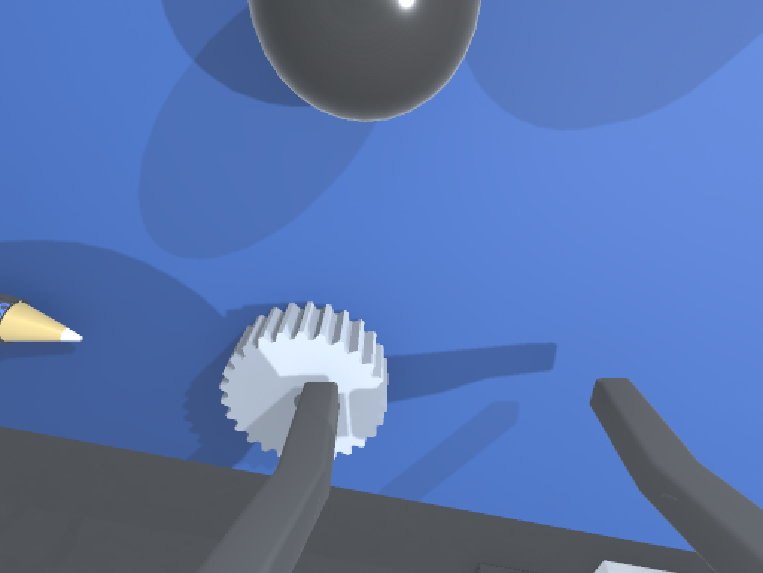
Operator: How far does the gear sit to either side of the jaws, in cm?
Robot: Left by 4.5 centimetres.
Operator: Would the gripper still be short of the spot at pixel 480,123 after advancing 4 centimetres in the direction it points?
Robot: No.
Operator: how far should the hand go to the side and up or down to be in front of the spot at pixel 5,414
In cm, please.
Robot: Left by 15.0 centimetres, then down by 2.7 centimetres.
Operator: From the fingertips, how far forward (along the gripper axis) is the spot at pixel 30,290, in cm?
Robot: 2.0 centimetres.
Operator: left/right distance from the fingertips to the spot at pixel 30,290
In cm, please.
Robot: Left by 12.4 centimetres.
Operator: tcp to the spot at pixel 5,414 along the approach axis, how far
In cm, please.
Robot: 2.0 centimetres.
